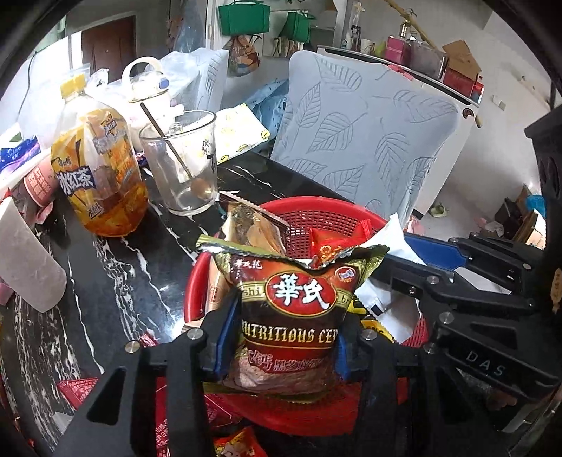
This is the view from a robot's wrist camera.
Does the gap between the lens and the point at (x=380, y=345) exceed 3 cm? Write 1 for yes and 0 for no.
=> 1
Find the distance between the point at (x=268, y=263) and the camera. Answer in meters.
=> 0.082 m
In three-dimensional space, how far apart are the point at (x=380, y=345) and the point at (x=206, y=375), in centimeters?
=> 6.3 cm
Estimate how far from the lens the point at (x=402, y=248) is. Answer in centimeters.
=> 11.6 cm
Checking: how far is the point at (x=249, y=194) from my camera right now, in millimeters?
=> 279 mm
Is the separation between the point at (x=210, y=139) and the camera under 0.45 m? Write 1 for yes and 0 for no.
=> 1
